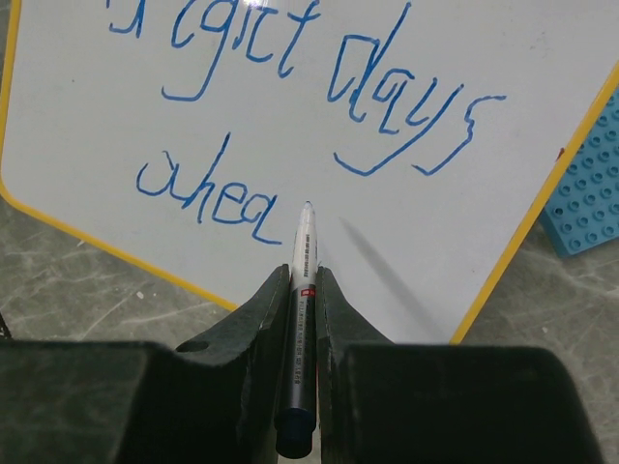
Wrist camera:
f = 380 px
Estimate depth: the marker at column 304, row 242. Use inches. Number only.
6.4
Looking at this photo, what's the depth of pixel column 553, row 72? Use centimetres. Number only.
19.5
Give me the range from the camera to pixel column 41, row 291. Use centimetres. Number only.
38.9
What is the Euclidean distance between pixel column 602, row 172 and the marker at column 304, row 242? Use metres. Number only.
0.329
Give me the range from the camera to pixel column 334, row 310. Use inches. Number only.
4.0
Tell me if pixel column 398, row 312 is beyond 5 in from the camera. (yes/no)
yes
